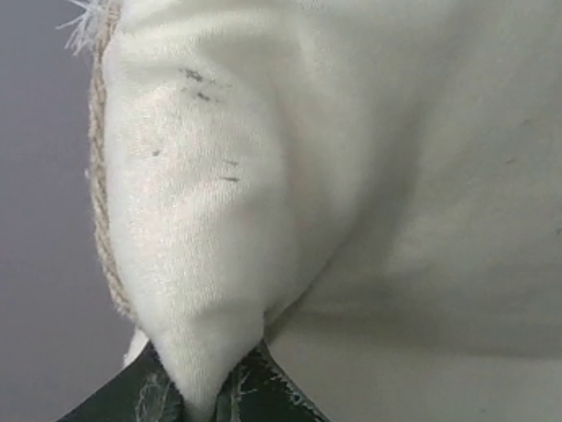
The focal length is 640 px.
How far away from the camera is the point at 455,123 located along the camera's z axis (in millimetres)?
142

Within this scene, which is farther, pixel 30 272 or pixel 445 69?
pixel 30 272

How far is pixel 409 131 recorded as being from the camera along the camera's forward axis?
137mm

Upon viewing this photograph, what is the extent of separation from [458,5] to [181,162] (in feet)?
0.224

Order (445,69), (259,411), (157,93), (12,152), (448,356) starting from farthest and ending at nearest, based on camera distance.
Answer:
(12,152), (448,356), (445,69), (157,93), (259,411)

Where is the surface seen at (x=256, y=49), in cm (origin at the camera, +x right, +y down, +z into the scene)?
(-0.5, -3.0, 11.8)

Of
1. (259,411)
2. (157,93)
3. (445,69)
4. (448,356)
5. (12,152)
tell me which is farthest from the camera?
(12,152)

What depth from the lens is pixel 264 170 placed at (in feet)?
0.373

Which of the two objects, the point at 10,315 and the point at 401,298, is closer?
the point at 401,298

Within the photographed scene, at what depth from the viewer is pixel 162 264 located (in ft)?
0.344

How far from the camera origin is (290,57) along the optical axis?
12.1 cm

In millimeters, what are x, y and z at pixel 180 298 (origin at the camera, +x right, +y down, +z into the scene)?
(-16, 14, 102)

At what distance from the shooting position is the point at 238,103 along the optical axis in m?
0.114

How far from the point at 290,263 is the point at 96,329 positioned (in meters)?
0.612

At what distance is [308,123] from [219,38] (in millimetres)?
24

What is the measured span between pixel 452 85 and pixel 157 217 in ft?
0.235

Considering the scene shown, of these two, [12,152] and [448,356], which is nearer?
[448,356]

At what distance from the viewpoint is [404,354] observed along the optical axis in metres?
0.160

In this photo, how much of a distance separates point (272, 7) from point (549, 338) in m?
0.120

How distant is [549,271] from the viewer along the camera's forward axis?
0.545 ft

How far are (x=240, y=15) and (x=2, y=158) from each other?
48.2 cm

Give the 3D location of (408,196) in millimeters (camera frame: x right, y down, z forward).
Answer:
(28, -3, 144)

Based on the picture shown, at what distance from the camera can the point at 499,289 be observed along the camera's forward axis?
161 mm
